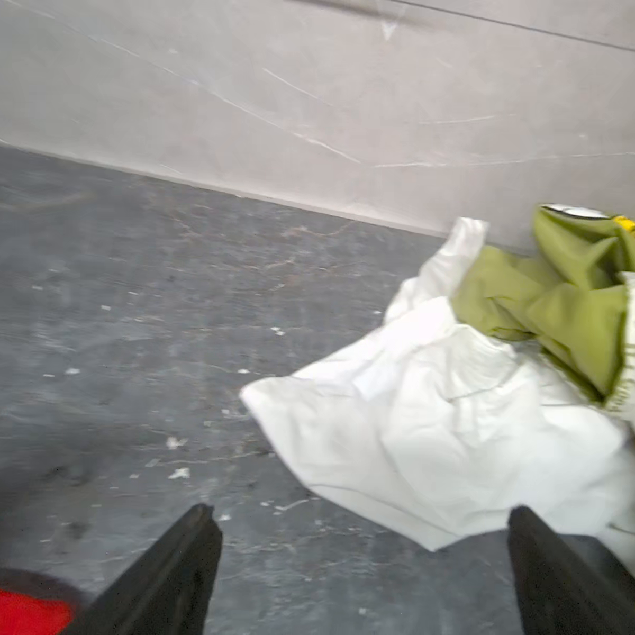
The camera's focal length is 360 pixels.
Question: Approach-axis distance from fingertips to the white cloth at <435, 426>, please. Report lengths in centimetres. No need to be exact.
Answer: 14

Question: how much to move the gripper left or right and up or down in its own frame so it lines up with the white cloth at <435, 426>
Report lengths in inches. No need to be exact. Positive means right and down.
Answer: [2, 4]

